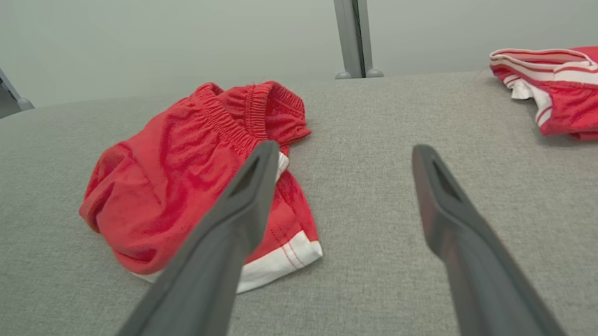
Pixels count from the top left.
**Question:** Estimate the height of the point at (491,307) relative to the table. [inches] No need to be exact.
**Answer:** around 5in

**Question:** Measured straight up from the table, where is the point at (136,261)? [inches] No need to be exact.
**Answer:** around 1in

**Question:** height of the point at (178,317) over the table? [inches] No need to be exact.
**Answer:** around 6in

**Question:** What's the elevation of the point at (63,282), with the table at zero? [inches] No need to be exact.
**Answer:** around 0in

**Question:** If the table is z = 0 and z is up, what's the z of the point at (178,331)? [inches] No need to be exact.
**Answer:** around 6in

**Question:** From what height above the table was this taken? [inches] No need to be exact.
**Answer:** around 8in

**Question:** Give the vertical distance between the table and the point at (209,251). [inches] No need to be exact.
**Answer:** around 6in

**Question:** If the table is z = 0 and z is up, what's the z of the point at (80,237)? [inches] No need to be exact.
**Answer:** around 0in

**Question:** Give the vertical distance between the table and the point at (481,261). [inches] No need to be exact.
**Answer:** around 5in

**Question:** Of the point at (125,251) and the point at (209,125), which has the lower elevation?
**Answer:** the point at (125,251)

